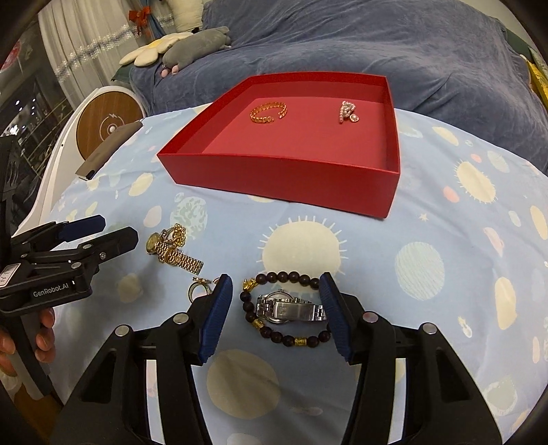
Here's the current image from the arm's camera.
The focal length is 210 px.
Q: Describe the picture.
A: A black gripper with blue fingertips reaches toward jewellery on a table, with an open red box holding more pieces behind it.
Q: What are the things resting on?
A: A table with a pale, spotted cloth
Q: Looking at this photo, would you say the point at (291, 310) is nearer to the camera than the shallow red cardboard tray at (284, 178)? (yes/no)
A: yes
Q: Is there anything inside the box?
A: Yes, a couple of jewellery pieces
